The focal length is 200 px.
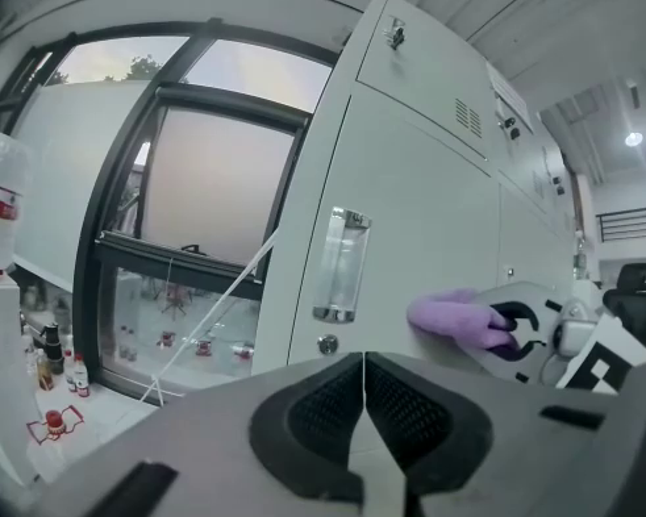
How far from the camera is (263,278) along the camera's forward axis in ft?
2.746

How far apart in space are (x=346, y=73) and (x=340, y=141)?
4.48 inches

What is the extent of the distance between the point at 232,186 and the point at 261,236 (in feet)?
0.975

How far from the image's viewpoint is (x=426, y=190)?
212 millimetres

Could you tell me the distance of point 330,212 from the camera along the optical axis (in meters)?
0.185

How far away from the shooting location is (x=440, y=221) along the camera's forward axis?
0.214 meters

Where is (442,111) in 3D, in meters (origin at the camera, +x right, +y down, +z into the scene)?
(0.178, -0.234, 0.228)

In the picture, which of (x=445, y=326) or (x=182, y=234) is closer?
(x=445, y=326)

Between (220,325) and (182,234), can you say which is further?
(220,325)

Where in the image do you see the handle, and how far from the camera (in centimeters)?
(342, 263), 18.6 centimeters

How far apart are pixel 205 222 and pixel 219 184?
20.5 centimetres

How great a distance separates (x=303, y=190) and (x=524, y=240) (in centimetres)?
41.8

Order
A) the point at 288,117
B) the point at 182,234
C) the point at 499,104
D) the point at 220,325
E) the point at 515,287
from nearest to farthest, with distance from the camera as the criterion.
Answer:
the point at 515,287 → the point at 499,104 → the point at 288,117 → the point at 182,234 → the point at 220,325

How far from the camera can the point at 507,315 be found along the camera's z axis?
141 millimetres

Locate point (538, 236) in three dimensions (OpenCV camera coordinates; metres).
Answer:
(0.479, -0.048, 0.286)

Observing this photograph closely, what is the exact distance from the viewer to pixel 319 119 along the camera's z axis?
186 millimetres

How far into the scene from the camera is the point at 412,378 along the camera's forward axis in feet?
0.237

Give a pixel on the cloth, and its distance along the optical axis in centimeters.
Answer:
(459, 317), 14.2 centimeters

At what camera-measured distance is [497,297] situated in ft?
0.484
